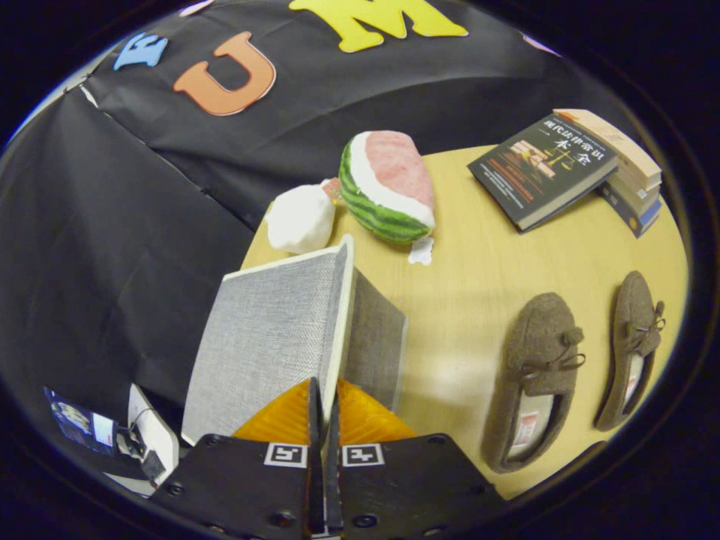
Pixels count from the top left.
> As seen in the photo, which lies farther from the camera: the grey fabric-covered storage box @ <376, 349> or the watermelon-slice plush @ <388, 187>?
The watermelon-slice plush
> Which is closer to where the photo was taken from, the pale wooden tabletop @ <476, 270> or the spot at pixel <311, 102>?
The pale wooden tabletop @ <476, 270>
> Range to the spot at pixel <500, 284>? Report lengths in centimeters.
Approximately 29.5 centimeters
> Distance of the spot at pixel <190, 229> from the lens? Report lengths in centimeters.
Approximately 76.8 centimeters
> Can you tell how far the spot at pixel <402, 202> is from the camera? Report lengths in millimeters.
Approximately 328 millimeters
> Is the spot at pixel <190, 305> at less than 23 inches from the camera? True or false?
False
